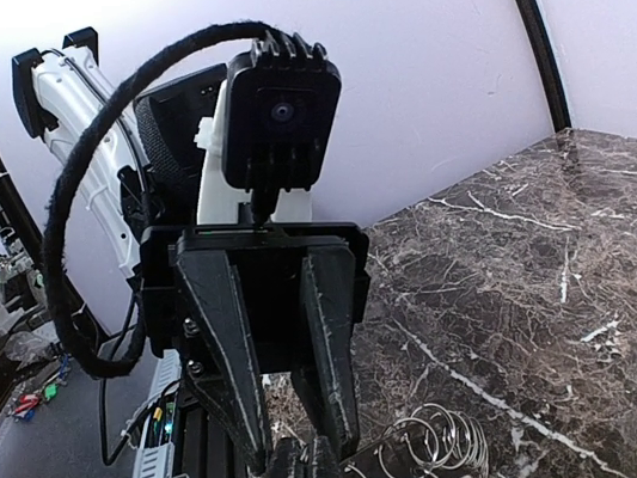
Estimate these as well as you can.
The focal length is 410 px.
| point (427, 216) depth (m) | 0.61 |
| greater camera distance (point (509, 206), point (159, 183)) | point (509, 206) |
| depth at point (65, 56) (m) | 0.33 |
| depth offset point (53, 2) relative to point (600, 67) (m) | -0.08 |
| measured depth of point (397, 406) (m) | 0.31 |
